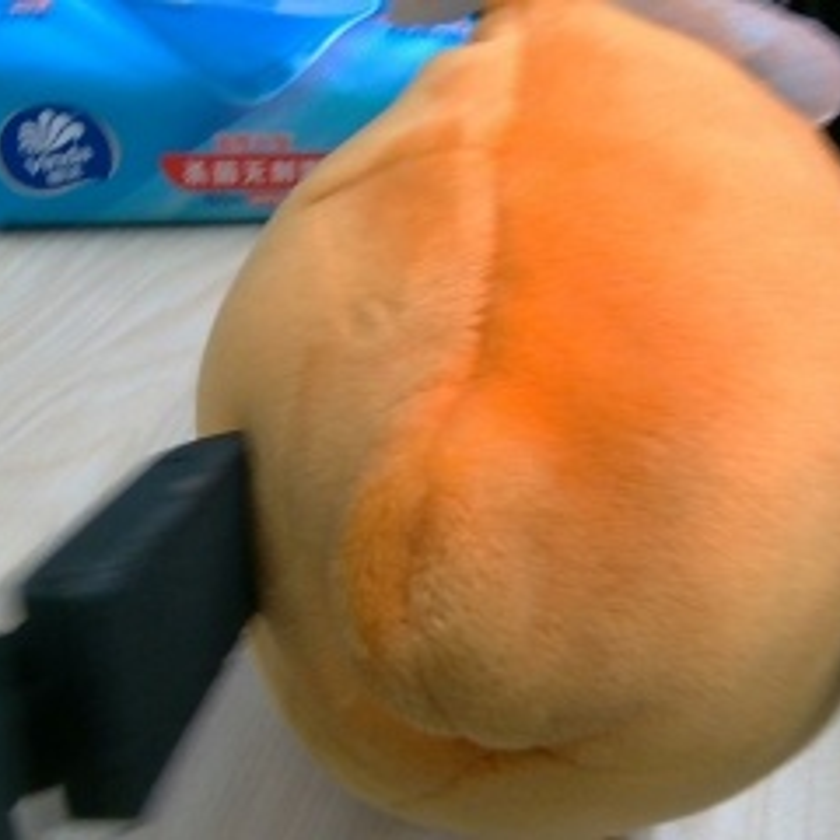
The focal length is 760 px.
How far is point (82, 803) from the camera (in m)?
0.062
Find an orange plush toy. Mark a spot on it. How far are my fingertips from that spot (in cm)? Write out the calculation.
Where the fingertips would meet: at (557, 471), depth ≈ 11.4 cm
Orange plush toy: at (558, 404), depth ≈ 7.0 cm
Forward = object depth − fingertip depth = 7.0 − 11.4 = -4.4 cm
Right of the fingertips ≈ -0.4 cm
Down from the fingertips ≈ -0.9 cm
Total distance = √(forward² + right² + down²) = √((-4.4)² + (-0.4)² + (-0.9)²) = 4.5 cm
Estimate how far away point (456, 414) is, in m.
0.071
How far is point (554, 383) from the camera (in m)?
0.071
